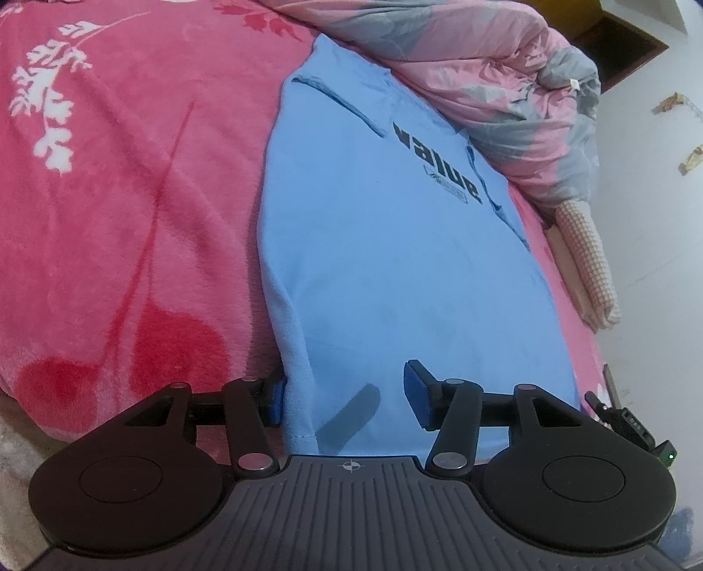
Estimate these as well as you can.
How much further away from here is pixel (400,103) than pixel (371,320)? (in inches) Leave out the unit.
9.6
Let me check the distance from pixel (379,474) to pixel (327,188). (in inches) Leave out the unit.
7.5
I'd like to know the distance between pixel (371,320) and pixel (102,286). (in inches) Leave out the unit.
5.6
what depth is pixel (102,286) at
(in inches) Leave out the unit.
4.2
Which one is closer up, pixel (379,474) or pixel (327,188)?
pixel (379,474)
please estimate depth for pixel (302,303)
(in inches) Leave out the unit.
6.5
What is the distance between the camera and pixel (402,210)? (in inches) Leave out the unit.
10.8
